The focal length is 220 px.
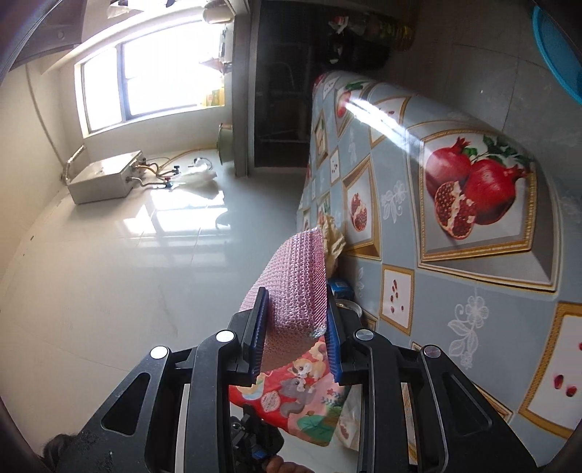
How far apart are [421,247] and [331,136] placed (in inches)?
9.82

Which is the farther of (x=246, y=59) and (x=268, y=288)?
(x=246, y=59)

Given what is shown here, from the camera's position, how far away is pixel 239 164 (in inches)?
46.18

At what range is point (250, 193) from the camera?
41.16 inches

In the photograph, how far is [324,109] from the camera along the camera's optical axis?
1.086ft

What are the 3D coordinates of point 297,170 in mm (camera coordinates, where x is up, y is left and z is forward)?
(383, -8, 1265)

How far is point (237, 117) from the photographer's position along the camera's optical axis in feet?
3.304

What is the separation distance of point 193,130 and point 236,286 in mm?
1179

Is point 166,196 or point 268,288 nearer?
point 268,288

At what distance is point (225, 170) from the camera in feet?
3.901

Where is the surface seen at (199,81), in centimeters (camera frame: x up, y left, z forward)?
(108.2, 68.4, 116.9)

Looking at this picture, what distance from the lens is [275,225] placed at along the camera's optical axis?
2.949ft

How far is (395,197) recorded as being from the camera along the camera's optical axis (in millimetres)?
146

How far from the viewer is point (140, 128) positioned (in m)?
1.130

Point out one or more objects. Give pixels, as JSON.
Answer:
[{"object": "pink foam-net fruit sleeve", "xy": [294, 280]}]

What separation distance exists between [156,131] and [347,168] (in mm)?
1534

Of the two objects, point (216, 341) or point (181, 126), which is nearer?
point (216, 341)

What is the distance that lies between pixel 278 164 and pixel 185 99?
2.956 ft
